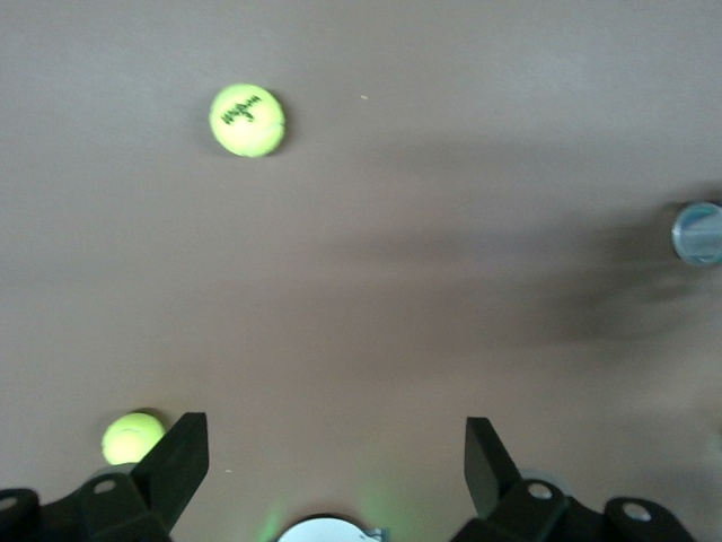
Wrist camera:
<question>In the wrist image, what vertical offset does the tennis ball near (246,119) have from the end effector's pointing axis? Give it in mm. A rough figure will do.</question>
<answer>That's 186 mm up, gripper frame.</answer>
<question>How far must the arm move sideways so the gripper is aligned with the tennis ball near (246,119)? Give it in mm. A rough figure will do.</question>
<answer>Probably 100 mm to the left.</answer>
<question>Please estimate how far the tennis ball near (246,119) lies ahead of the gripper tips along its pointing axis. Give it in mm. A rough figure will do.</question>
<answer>Around 257 mm to go.</answer>
